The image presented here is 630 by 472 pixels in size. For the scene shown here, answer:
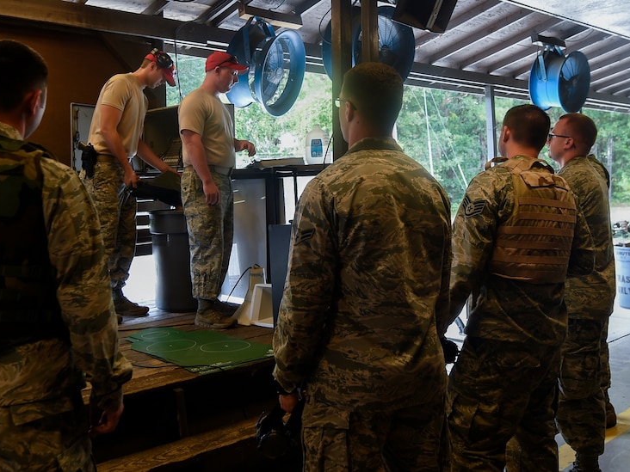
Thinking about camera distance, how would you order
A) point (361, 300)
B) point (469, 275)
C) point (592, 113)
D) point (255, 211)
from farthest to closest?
point (592, 113) → point (255, 211) → point (469, 275) → point (361, 300)

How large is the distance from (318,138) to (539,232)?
141 inches

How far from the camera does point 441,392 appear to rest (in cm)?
177

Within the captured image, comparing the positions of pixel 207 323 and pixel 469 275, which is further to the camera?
pixel 207 323

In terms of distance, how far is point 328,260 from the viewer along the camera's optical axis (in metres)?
1.68

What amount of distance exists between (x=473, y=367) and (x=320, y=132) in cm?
370

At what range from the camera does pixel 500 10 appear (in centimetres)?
620

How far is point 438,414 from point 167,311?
2.98m

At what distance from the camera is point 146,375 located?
2740mm

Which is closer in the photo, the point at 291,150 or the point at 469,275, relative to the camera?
the point at 469,275

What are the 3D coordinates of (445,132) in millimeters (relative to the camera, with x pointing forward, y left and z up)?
(10030, -2288, 1814)

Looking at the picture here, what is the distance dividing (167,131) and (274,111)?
1504 millimetres

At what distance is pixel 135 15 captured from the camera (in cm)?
511

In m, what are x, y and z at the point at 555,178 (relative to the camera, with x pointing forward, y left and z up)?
(2.42, -1.01, 0.24)

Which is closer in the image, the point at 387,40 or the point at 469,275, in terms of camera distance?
the point at 469,275

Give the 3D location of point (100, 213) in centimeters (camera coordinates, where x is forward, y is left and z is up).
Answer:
(368, 140, 15)

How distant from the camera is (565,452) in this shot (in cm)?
350

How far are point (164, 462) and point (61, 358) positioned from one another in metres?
1.15

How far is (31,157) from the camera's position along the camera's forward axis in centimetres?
149

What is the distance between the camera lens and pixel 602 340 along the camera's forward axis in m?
3.36

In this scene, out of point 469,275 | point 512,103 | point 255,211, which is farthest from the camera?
point 512,103

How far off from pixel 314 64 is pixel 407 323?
16.2 ft

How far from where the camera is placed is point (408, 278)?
169cm
